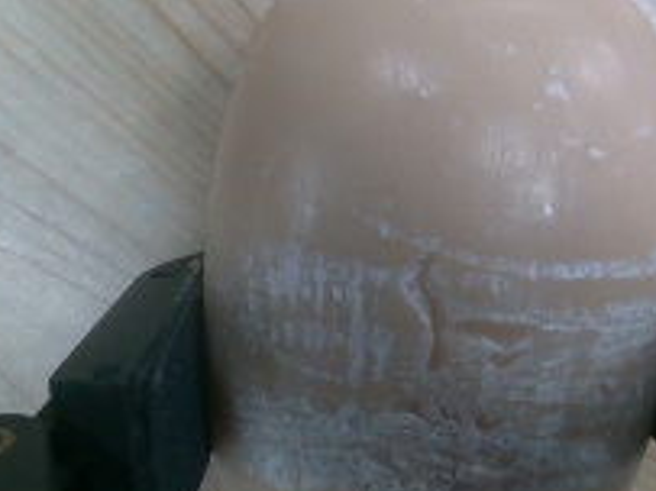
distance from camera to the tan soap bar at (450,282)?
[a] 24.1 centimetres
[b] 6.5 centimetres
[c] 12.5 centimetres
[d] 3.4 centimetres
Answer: [b]
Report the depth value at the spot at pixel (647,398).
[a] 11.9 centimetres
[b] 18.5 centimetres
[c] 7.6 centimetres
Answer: [c]
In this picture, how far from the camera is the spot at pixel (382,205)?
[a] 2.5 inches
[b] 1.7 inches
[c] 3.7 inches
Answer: [a]
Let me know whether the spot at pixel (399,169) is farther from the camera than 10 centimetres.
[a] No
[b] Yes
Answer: [a]
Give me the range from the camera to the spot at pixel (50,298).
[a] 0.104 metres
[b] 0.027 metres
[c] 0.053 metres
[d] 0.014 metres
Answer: [a]
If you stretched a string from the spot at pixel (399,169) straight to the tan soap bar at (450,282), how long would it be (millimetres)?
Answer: 11 millimetres.
